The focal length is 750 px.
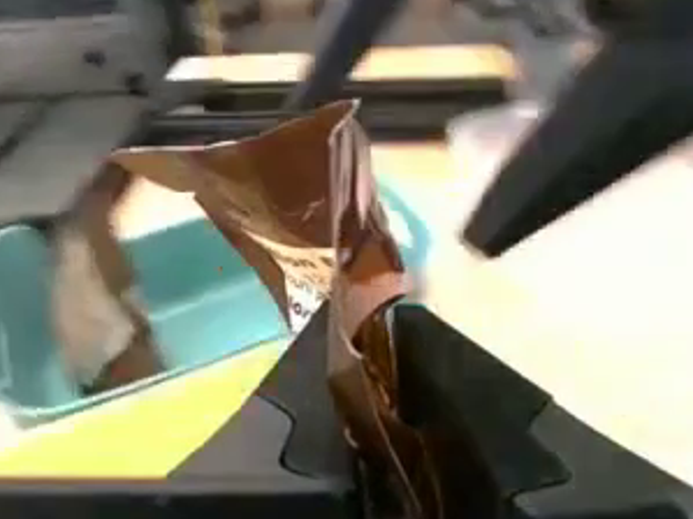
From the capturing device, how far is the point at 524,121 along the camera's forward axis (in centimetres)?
47.7

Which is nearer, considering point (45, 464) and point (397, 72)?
point (45, 464)

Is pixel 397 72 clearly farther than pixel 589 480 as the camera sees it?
Yes

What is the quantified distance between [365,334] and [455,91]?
21.02 inches

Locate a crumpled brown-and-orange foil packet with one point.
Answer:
[279,214]

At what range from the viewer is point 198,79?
2.147 feet

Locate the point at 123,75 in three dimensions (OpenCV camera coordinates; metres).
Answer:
(-0.894, -0.738, 2.904)

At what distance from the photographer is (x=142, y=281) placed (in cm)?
41.7

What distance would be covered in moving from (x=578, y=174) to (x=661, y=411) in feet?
0.847

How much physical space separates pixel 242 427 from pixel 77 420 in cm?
22.4

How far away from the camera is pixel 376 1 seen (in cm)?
11.9

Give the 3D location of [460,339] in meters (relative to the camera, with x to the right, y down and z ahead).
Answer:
(0.014, 0.010, 0.093)

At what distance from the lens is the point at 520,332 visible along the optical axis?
1.320 feet

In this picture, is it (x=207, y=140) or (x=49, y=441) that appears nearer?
(x=49, y=441)

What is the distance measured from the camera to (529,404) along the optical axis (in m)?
0.076

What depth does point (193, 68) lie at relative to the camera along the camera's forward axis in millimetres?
720

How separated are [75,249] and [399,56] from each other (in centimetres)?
44.4

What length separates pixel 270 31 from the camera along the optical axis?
301.8cm
